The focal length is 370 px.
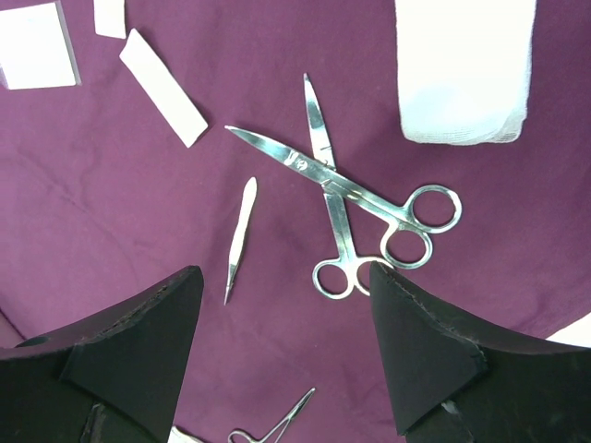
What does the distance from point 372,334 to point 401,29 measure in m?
0.177

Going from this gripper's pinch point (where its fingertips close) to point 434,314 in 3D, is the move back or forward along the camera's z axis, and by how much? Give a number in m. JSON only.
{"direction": "back", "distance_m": 0.059}

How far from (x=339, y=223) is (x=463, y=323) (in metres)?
0.138

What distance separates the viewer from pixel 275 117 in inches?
8.21

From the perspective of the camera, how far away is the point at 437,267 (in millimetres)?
209

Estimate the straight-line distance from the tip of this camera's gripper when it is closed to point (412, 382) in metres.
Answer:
0.068

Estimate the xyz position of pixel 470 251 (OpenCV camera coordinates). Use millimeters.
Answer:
(95, 15, 199)

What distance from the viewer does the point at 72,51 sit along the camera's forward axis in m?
0.237

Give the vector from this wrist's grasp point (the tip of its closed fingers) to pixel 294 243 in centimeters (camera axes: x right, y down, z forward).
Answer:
(0.3, -0.7, 8.6)

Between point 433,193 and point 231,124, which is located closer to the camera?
point 433,193

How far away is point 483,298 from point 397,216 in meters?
0.068

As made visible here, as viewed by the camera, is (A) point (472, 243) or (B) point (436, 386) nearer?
(B) point (436, 386)

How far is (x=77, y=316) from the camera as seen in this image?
1.133 ft

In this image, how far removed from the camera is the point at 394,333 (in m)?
0.111

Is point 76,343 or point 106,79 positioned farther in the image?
point 106,79

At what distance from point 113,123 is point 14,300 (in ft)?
0.839

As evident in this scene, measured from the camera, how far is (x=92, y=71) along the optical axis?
0.779 feet

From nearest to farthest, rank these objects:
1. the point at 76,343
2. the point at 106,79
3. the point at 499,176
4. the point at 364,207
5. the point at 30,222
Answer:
the point at 76,343
the point at 499,176
the point at 364,207
the point at 106,79
the point at 30,222

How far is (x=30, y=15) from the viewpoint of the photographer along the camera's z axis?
23.7 centimetres

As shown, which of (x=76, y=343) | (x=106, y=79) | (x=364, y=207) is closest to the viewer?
(x=76, y=343)

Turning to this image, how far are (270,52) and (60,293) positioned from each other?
0.300m

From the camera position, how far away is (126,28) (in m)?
0.218

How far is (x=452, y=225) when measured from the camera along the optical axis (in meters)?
0.196

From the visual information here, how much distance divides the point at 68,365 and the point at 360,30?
180 mm

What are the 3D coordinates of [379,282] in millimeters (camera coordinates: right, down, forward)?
(30, 21, 132)

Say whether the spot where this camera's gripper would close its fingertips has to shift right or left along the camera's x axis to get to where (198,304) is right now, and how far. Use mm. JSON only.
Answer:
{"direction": "left", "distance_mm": 34}

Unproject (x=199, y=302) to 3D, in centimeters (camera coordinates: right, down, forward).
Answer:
(-3.9, 3.1, 14.6)
